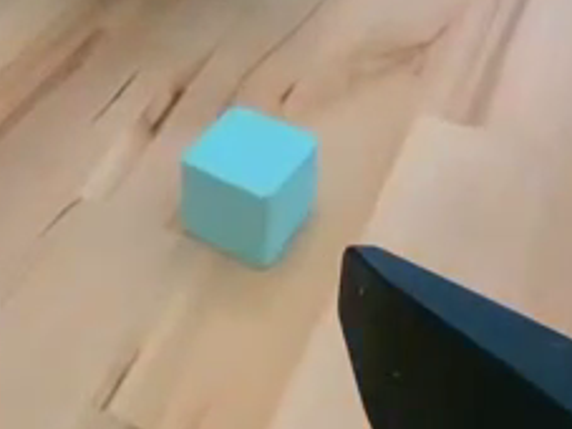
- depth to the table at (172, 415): 21.3 cm
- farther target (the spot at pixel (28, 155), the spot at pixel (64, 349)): the spot at pixel (28, 155)
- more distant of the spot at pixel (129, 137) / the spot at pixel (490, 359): the spot at pixel (129, 137)
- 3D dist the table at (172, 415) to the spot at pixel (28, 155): 10.9 cm
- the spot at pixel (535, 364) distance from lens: 7.9 cm
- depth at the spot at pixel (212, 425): 21.3 cm
